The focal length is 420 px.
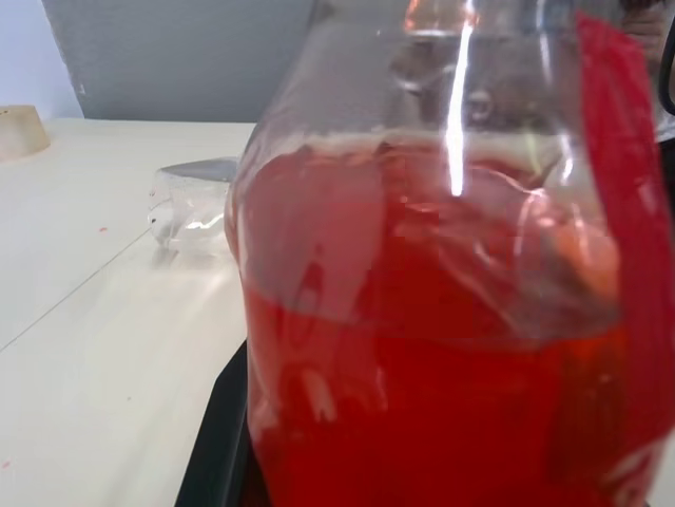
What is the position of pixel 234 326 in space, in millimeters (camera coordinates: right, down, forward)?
(-59, 41, 238)

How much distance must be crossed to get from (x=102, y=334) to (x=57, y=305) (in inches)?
2.05

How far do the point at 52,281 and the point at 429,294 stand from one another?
28.2 centimetres

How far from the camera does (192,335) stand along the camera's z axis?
23.4 centimetres

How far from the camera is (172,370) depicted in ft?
0.699

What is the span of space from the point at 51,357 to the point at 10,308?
0.069m

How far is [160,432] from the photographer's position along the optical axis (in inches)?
7.19

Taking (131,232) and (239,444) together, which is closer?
(239,444)

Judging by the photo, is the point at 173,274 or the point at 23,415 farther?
the point at 173,274

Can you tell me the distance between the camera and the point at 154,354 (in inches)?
8.78

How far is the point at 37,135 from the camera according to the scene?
0.539 m

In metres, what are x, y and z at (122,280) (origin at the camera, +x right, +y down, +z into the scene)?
(-0.147, 0.017, 0.281)

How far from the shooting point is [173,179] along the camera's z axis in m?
0.283

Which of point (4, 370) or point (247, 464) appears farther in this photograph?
point (4, 370)

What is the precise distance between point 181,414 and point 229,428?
0.146 meters

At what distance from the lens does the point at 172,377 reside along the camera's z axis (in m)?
0.209

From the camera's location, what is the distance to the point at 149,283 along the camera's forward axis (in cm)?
27.7

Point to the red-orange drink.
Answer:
[422,401]
